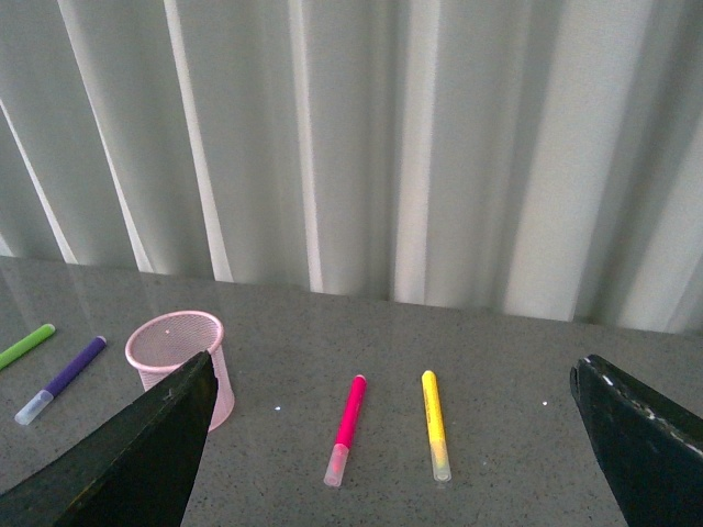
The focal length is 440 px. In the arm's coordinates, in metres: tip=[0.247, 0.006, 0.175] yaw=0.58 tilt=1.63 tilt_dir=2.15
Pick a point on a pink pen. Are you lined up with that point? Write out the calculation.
Pink pen: pixel (346, 429)
Spot straight below the gripper: below the image
Error right in the image: about -0.021 m
Error up in the image: about 0.233 m
Image right, in the arm's axes = (cos(yaw), sin(yaw)) = (cos(0.58), sin(0.58)) = (0.836, 0.548)
Image up, in the arm's axes = (-sin(yaw), cos(yaw)) = (-0.548, 0.836)
Move = error right * image right + error up * image up = -0.021 * (0.836, 0.548) + 0.233 * (-0.548, 0.836) = (-0.145, 0.183) m
Goal = tip + move = (0.247, 0.006) + (-0.145, 0.183) = (0.102, 0.189) m
Length of the move = sqrt((-0.145)^2 + 0.183^2) = 0.233 m
Lined up (within 0.02 m)? 0.233 >= 0.02, so no
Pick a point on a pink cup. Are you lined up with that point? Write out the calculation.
Pink cup: pixel (170, 347)
Spot straight below the gripper: below the image
Error right in the image: about -0.199 m
Error up in the image: about 0.279 m
Image right, in the arm's axes = (cos(yaw), sin(yaw)) = (cos(0.58), sin(0.58)) = (0.836, 0.548)
Image up, in the arm's axes = (-sin(yaw), cos(yaw)) = (-0.548, 0.836)
Move = error right * image right + error up * image up = -0.199 * (0.836, 0.548) + 0.279 * (-0.548, 0.836) = (-0.319, 0.124) m
Goal = tip + move = (0.247, 0.006) + (-0.319, 0.124) = (-0.072, 0.130) m
Length of the move = sqrt((-0.319)^2 + 0.124^2) = 0.342 m
Lined up (within 0.02 m)? 0.342 >= 0.02, so no
